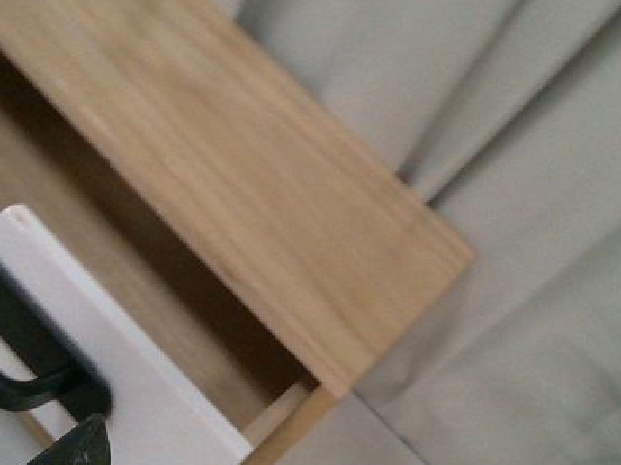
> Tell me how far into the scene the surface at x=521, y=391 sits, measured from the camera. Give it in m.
I'd say 0.539 m.
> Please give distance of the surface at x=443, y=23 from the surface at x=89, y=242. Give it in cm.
About 30.0 cm apart.
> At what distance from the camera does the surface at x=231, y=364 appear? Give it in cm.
35.9 cm.
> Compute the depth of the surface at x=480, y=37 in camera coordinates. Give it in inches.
About 18.4 in.
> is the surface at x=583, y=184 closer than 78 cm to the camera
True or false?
True
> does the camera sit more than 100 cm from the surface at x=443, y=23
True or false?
False
